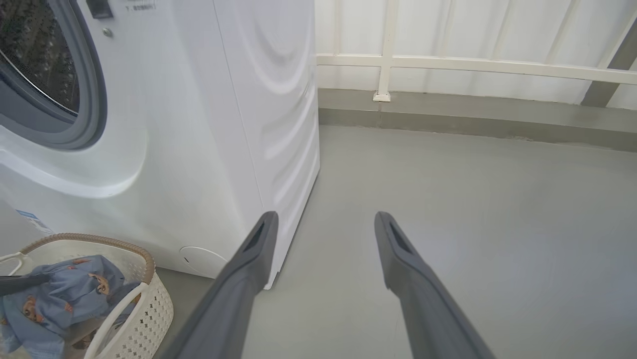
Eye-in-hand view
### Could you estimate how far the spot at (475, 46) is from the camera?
87.6 centimeters

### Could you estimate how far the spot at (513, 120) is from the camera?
85.8 centimeters

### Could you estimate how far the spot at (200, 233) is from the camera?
36.3 centimeters

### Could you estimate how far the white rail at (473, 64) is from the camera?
85.0 centimeters

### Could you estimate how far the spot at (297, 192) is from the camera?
54.6 centimeters

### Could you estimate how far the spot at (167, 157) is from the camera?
27.7 centimeters

